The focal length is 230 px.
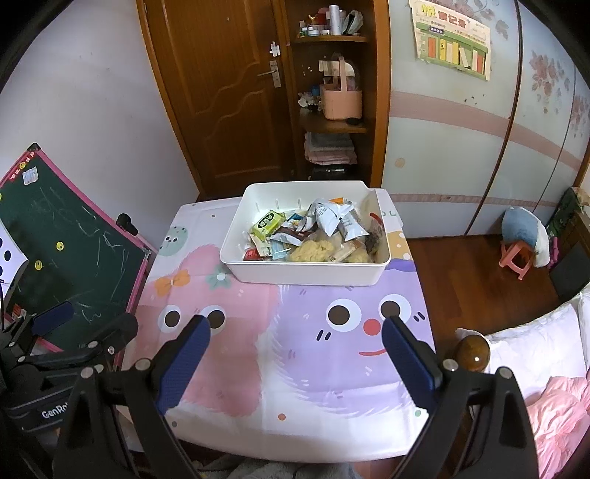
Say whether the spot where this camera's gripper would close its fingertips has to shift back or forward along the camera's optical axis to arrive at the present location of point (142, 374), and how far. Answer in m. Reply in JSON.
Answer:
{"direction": "back", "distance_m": 0.065}

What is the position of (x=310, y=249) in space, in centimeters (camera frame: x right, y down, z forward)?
(2.9, -0.9, 44.1)

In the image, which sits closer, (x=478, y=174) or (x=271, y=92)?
(x=478, y=174)

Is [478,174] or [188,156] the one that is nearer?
[478,174]

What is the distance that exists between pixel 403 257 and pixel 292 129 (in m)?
1.281

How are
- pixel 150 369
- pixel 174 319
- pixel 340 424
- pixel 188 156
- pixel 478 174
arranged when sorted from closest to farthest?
pixel 150 369, pixel 340 424, pixel 174 319, pixel 478 174, pixel 188 156

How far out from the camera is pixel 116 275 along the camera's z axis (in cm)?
60.3

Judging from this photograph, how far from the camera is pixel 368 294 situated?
425mm

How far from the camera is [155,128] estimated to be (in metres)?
1.106

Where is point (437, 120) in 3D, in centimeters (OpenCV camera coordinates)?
(61.8, -57.8, 70.7)

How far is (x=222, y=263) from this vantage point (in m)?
0.517

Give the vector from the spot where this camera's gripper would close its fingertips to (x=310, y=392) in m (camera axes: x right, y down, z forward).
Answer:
(0.024, 0.196, 0.196)

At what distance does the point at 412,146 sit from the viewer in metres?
0.834

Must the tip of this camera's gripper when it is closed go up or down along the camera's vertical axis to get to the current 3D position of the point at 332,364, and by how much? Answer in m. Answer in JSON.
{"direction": "down", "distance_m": 0.154}

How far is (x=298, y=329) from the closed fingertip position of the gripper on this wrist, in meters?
0.290

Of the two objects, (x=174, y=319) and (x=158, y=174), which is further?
(x=158, y=174)

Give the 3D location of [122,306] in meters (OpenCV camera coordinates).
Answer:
(-0.599, 0.181, 0.596)

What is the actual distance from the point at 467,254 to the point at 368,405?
55.65 inches

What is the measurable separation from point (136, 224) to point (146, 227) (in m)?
0.086

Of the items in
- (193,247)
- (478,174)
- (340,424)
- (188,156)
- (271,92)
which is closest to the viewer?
(340,424)

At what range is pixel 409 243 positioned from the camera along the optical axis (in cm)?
132.2

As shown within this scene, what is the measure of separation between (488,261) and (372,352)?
1.456 metres

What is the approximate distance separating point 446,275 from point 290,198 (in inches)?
44.45

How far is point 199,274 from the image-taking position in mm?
504

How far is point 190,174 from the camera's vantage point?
161.9 centimetres

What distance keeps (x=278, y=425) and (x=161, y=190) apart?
1478mm

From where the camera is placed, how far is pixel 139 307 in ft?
1.519
